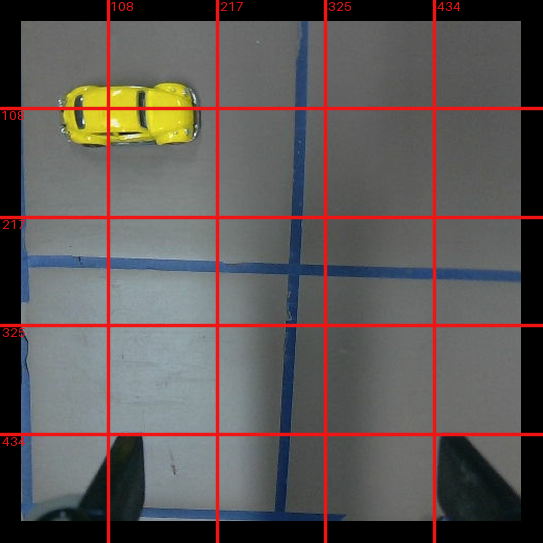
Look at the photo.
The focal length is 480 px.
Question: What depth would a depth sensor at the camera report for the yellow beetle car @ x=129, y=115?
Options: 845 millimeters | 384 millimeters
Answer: 384 millimeters

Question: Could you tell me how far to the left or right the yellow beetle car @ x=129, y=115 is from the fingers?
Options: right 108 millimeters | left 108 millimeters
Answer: left 108 millimeters

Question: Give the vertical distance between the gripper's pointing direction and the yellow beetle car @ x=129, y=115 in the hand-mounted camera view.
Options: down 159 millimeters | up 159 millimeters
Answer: up 159 millimeters

